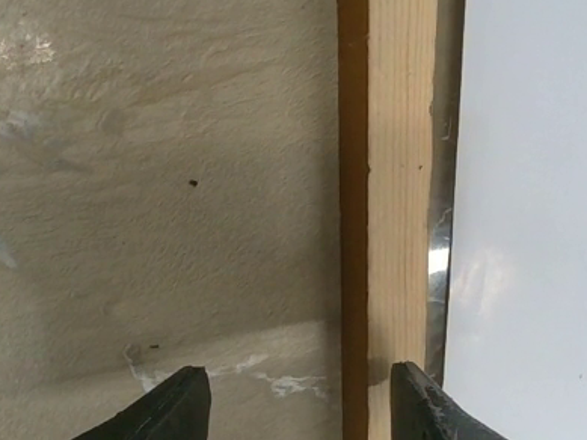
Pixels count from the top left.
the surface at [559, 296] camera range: 18.1 centimeters
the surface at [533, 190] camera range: 17.0 centimeters
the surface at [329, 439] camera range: 17.7 centimeters
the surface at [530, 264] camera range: 17.6 centimeters
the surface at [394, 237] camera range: 14.2 centimeters
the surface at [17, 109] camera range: 13.7 centimeters
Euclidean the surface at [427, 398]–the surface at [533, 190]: 7.9 centimeters
